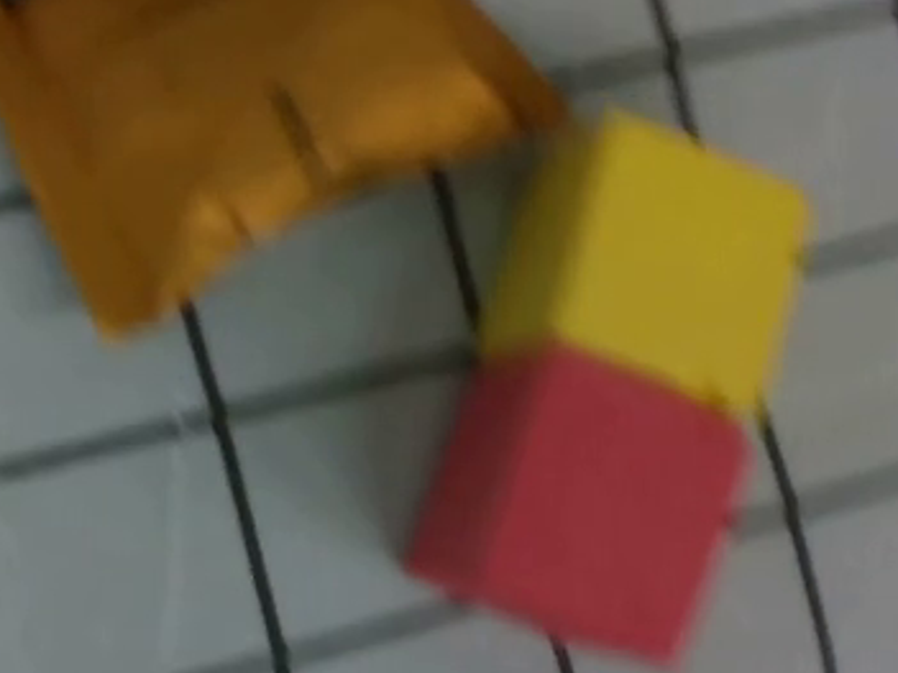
* **the yellow block located at (648, 254) measured width:** 47 mm
* **Euclidean the yellow block located at (648, 254)–the small orange snack packet located at (239, 90):** 69 mm
